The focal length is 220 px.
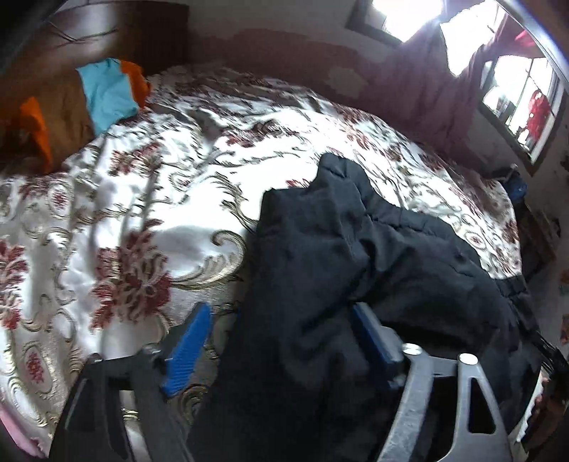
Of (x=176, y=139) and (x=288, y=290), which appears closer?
(x=288, y=290)

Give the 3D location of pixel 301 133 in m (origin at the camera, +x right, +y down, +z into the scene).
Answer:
(0.040, -0.224, 0.390)

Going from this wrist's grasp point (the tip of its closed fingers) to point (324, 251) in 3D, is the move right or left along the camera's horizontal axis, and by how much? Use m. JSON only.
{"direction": "right", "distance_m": 0.027}

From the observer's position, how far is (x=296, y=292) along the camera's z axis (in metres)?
0.118

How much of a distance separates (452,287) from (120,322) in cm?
26.6

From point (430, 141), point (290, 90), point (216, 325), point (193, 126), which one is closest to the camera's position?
point (216, 325)

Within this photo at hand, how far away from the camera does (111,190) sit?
267 mm

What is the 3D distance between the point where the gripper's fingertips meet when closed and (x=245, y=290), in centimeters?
3.8

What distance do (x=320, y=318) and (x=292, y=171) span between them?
0.212 m

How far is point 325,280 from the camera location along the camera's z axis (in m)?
0.123

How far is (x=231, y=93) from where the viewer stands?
67.0 cm

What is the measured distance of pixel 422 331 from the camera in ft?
0.397

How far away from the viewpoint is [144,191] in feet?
0.970

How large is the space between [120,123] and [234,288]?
1.952 ft

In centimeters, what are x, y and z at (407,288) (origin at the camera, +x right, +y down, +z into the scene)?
(8.9, 2.9, 13.4)

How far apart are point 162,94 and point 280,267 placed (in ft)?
2.811

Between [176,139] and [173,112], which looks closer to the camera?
[176,139]

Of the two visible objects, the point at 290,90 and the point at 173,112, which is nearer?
the point at 173,112

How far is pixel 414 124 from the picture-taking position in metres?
0.861

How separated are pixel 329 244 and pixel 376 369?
0.080 m

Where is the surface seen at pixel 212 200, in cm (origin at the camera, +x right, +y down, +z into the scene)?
(-6.8, -4.7, 20.9)

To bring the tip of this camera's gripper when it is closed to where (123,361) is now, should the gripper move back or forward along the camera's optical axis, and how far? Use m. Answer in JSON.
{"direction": "back", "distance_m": 0.071}

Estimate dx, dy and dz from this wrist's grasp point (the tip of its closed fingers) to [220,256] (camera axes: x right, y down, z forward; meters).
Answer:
(-0.048, -0.027, 0.041)

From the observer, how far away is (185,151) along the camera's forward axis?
1.234ft

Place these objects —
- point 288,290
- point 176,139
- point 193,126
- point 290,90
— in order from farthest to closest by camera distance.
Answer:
1. point 290,90
2. point 193,126
3. point 176,139
4. point 288,290

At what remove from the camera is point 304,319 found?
0.110 meters

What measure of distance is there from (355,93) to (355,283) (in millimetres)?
1142
